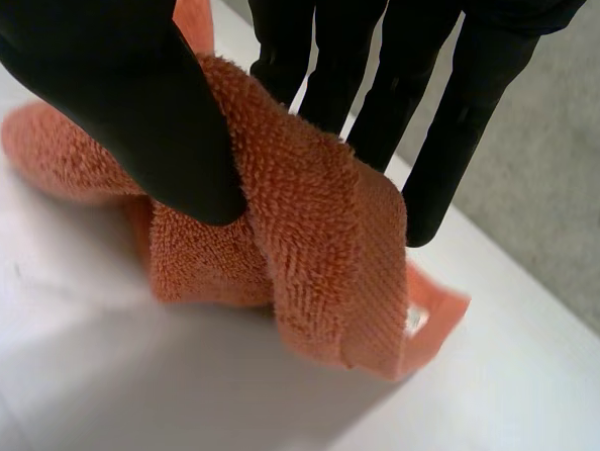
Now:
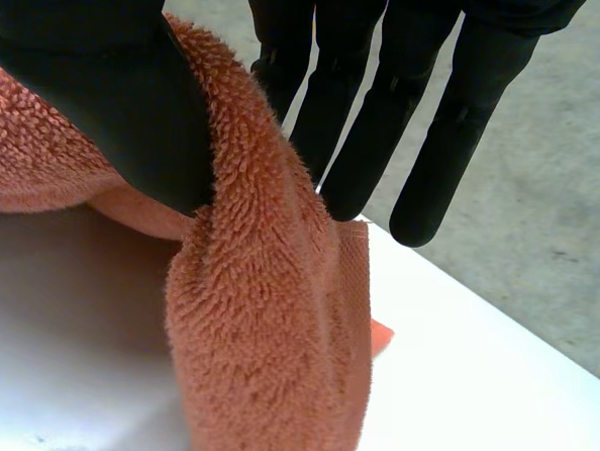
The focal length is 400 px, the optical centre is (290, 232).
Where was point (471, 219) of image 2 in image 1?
[514, 171]
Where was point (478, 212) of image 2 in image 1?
[523, 164]
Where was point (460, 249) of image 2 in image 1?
[495, 202]
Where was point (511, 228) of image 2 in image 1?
[557, 184]
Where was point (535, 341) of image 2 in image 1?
[560, 308]
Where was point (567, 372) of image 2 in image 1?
[589, 343]
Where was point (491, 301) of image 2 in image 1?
[519, 262]
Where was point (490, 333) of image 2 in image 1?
[515, 289]
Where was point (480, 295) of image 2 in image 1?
[508, 254]
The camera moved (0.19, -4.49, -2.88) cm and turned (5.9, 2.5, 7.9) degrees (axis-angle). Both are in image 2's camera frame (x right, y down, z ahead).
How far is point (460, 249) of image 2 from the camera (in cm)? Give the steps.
Match in image 1: (495, 202)
Lens distortion: small
Corrected for the turn = (495, 202) rotated by (-5.9, -2.5, -7.9) degrees = (469, 217)
Shift in y = 217 - 249 = -32 px
Pixels from centre = 217 - 232 = -15 px
Depth = (focal length · move down - pixels from centre · move ahead) / shift = (400 · (-4.49) - (-15) · (-2.88)) / (-32) = (-1796 - 43.2) / (-32) = -1839.2 / (-32) = 57.5 cm
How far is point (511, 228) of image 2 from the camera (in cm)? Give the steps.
Match in image 1: (557, 184)
Lens distortion: small
Corrected for the turn = (557, 184) rotated by (-5.9, -2.5, -7.9) degrees = (524, 192)
Shift in y = 192 - 228 = -36 px
Pixels from centre = 192 - 232 = -40 px
Depth = (focal length · move down - pixels from centre · move ahead) / shift = (400 · (-4.49) - (-40) · (-2.88)) / (-36) = (-1796 - 115.2) / (-36) = -1911.2 / (-36) = 53.1 cm
